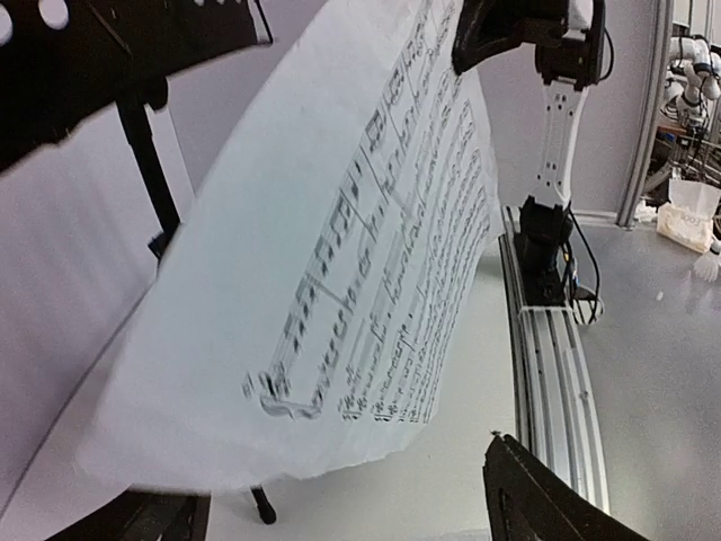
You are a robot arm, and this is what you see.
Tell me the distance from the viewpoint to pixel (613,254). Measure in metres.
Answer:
Pixel (613,254) sits about 0.655m away.
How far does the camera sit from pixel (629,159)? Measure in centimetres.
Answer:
I'd say 65.1cm.
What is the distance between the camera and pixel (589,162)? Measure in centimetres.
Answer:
The depth is 68.3cm.
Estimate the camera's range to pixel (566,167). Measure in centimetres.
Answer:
About 49.0cm.
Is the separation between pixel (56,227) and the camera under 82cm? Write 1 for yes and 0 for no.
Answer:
1
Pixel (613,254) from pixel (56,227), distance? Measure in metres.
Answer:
It comes to 1.051m.
